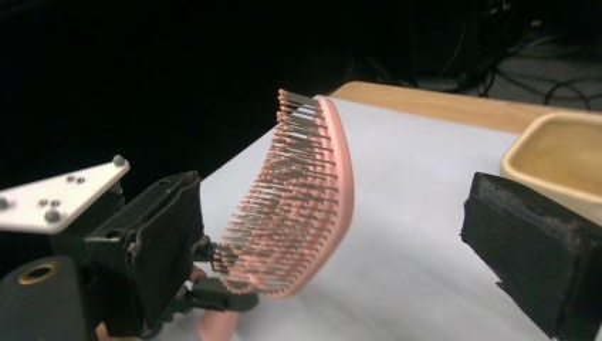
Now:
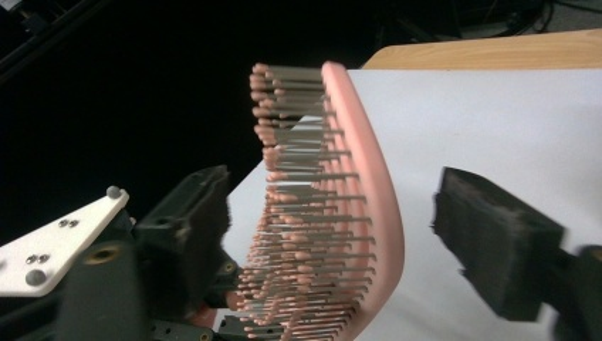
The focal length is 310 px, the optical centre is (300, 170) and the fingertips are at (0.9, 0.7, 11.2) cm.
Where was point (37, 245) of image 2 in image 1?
[47, 192]
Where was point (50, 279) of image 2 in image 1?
[63, 220]
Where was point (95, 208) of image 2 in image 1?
[100, 171]
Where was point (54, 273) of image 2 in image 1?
[66, 216]
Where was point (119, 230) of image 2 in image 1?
[116, 196]
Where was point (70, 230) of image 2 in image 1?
[77, 186]
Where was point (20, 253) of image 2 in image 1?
[31, 197]
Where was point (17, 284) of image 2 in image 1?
[31, 221]
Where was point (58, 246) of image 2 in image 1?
[67, 197]
